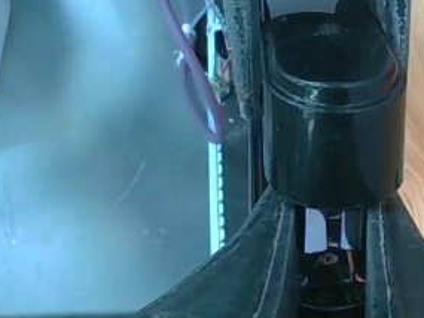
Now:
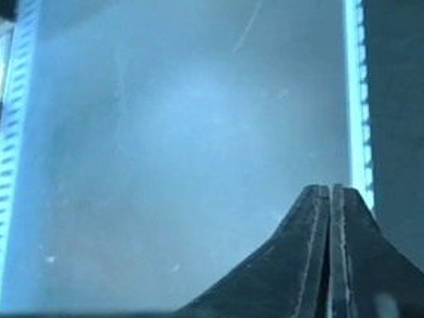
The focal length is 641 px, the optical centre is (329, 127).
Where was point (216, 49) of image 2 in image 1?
[103, 196]
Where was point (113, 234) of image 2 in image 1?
out of view
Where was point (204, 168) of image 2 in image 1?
[89, 287]
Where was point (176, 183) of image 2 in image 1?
[62, 299]
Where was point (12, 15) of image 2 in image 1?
out of view
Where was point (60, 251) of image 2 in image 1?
out of view
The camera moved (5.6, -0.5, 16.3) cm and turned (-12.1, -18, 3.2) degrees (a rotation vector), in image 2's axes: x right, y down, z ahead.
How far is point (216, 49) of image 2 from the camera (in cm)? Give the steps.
Match in image 1: (103, 196)
Lens distortion: small
With the camera's turn undone = (103, 196) rotated by (12.1, 18, -3.2) degrees = (314, 65)
Parallax in x = 314 - 216 = 98 px
Pixels from centre = 314 - 329 = -15 px
Depth = (focal length × move right - pixels from centre × move ahead) / parallax = (641 × 5.6 - (-15) × 16.3) / 98 = (3589.6 - (-244.5)) / 98 = 3834.1 / 98 = 39.1 cm
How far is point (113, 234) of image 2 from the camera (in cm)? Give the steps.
Match in image 1: out of view, so can't triangulate
Depth ≈ 41.8 cm
